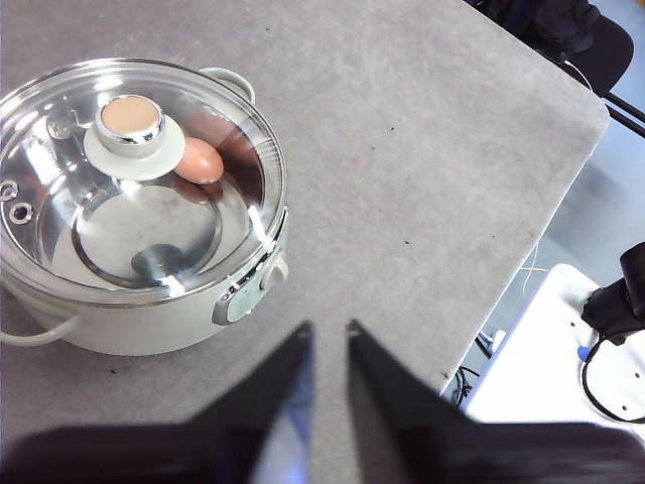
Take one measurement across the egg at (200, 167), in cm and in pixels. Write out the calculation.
Physical size ≈ 4.2 cm
Endpoints: (195, 183), (208, 144)
Size in pixels = √((208 − 195)² + (183 − 144)²) = 41 px
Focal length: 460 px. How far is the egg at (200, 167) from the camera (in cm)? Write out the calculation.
Distance = focal length × physical size ÷ size in pixels = 460 × 4.2 ÷ 41 = 47.1 cm
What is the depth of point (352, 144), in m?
0.618
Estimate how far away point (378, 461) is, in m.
0.089
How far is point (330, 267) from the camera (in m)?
0.523
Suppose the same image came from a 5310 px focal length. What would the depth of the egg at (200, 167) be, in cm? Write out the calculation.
Distance = focal length × physical size ÷ size in pixels = 5310 × 4.2 ÷ 41 = 544.0 cm
